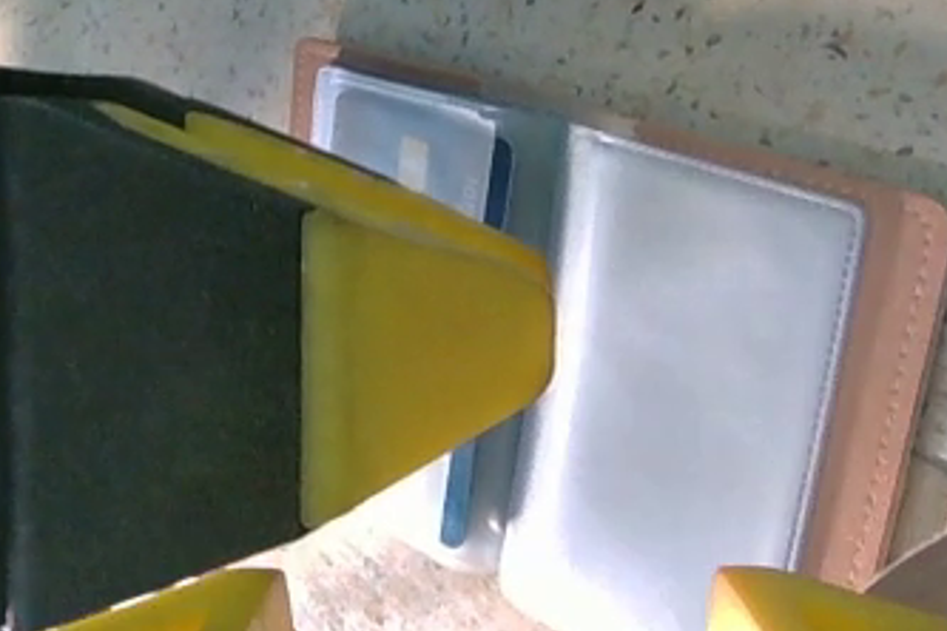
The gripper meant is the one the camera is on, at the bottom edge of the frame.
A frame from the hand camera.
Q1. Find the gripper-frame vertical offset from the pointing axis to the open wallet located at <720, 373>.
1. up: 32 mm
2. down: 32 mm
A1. 2.

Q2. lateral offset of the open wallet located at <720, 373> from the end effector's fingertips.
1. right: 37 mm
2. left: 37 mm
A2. 1.

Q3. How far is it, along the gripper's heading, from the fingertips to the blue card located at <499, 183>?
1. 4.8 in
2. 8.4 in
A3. 1.

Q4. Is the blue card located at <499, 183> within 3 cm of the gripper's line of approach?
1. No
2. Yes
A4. 2.

